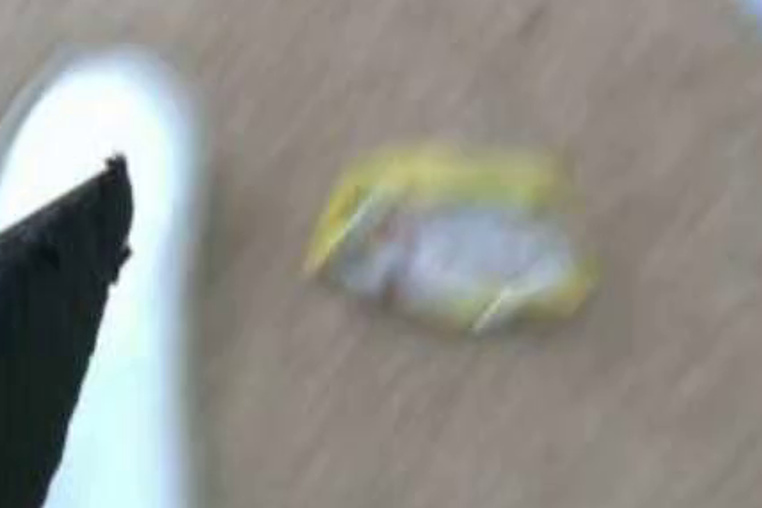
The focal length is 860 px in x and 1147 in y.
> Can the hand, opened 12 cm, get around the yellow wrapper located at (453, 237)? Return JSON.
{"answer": true}
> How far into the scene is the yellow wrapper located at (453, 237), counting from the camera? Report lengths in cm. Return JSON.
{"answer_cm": 36.2}
